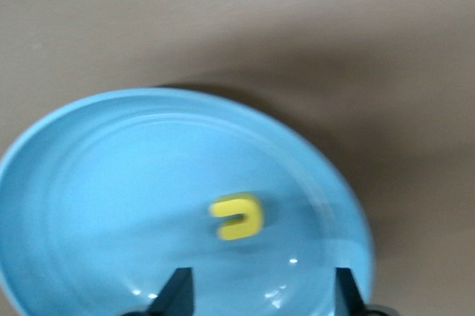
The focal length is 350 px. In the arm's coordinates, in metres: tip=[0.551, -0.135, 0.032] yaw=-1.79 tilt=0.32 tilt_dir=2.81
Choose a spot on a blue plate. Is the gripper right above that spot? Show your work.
Blue plate: at (107, 188)
Going straight down, the gripper lands at: (268, 238)
Gap right in the image ≈ -0.087 m
Gap up in the image ≈ 0.032 m
Image right, in the arm's axes = (cos(yaw), sin(yaw)) = (cos(-1.79), sin(-1.79)) = (-0.217, -0.976)
Image up, in the arm's axes = (-sin(yaw), cos(yaw)) = (0.976, -0.217)
Move = gap right * image right + gap up * image up = -0.087 * (-0.217, -0.976) + 0.032 * (0.976, -0.217) = (0.050, 0.078) m
Goal = tip + move = (0.551, -0.135) + (0.050, 0.078) = (0.601, -0.057) m
Length of the move = sqrt(0.050^2 + 0.078^2) = 0.093 m
Lined up (within 0.02 m)? 0.093 >= 0.02, so no
